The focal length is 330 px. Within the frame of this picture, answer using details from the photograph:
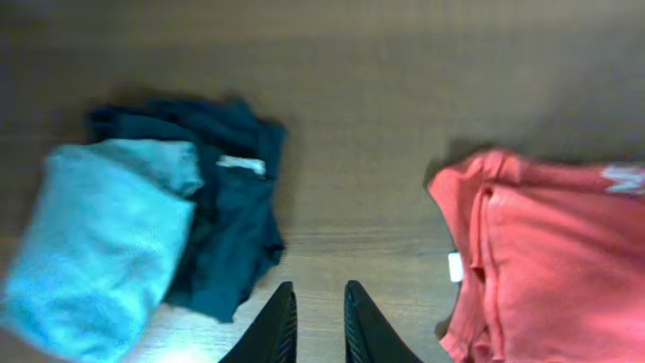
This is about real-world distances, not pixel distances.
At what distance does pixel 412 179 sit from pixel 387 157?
0.134ft

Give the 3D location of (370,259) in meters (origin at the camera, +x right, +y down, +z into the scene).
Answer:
(0.058, 0.097, 0.408)

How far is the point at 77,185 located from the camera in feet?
1.154

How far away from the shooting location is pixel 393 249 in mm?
405

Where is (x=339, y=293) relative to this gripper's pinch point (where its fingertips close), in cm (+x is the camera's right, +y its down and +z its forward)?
(2.1, 10.8, 31.8)

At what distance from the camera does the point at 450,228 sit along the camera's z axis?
0.389 m

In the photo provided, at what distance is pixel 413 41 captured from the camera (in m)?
0.401

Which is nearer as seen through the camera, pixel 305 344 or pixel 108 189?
pixel 108 189

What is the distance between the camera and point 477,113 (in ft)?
1.283

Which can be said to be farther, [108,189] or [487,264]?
[487,264]

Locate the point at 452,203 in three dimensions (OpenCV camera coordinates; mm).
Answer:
(151, 25, 385)

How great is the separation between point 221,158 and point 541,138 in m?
0.372

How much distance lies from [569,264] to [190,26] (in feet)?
1.841

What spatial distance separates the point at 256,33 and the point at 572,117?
1.312 feet

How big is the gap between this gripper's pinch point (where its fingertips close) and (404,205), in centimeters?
32.4

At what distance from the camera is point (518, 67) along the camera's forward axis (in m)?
0.384

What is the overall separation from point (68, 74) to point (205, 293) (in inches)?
14.91

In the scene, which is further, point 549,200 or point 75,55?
point 75,55

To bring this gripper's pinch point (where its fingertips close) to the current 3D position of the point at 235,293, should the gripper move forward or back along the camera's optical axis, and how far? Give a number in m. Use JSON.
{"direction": "forward", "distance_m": 0.277}

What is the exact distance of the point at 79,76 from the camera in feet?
1.521

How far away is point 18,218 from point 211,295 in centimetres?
34.6

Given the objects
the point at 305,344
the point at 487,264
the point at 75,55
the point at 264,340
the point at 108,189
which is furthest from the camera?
the point at 75,55

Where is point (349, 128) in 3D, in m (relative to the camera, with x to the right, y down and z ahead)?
(0.032, -0.067, 0.412)

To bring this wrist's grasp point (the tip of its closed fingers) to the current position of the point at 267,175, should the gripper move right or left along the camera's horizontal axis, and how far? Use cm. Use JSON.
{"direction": "left", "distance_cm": 6.5}

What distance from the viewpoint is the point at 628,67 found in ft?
1.209

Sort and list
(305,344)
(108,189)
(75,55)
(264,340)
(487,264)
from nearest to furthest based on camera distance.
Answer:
(264,340)
(108,189)
(487,264)
(305,344)
(75,55)

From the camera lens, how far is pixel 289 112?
42.2cm
